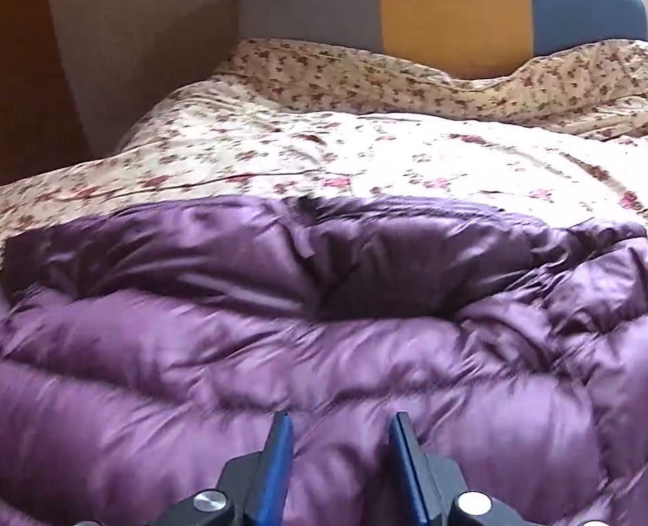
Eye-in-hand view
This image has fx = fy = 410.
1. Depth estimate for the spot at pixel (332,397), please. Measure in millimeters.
I'd say 136 mm.
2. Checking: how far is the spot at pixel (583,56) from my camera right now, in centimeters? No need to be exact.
It's about 81 cm away.
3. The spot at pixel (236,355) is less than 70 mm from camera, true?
no
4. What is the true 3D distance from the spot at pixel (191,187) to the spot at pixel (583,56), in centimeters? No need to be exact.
Best guess: 100 cm.
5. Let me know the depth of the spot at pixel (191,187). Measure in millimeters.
407 mm, roughly.
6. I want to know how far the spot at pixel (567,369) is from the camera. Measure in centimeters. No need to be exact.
About 13 cm.
